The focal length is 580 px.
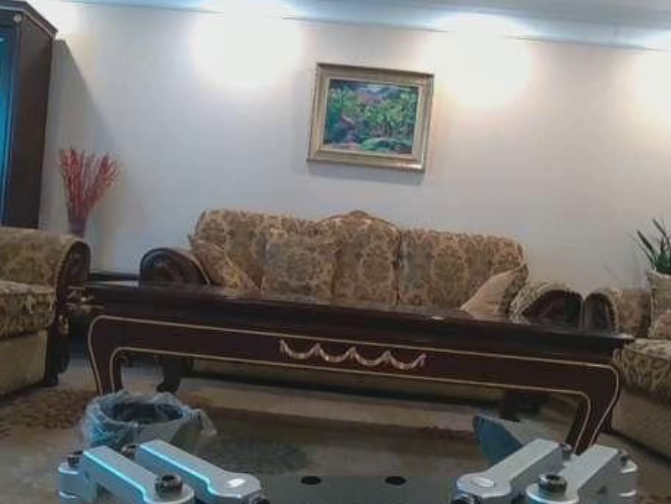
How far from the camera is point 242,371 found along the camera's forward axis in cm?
285.7

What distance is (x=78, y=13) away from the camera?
3.971 meters

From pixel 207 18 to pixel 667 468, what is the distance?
3.701 metres

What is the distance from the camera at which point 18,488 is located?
1368 millimetres

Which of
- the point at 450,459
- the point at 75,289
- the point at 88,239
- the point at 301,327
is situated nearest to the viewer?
the point at 301,327

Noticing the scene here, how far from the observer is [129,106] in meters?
3.945

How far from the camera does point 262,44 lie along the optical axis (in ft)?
13.064

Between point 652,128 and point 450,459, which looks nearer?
point 450,459

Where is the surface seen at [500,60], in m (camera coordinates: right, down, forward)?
(1.106, -1.283, 4.005)

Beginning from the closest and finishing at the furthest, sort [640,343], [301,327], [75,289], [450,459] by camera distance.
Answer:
[301,327] → [450,459] → [640,343] → [75,289]

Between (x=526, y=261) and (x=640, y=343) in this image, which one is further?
(x=526, y=261)

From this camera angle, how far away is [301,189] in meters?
3.939

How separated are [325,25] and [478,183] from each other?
1487 millimetres

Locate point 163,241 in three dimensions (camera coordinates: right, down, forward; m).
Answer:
(-1.178, -0.074, 3.896)

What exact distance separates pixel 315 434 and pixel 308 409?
40.6 centimetres

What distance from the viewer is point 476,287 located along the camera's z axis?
3.560 meters

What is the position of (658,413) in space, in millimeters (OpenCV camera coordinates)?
(1265, 636, 2247)

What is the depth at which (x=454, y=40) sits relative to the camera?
400.7 cm

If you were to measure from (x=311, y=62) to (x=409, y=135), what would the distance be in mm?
830

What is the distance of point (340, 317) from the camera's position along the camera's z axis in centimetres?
178.3

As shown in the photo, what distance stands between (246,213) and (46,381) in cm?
165.0

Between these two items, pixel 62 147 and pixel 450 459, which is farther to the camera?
pixel 62 147

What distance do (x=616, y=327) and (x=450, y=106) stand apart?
196.6cm
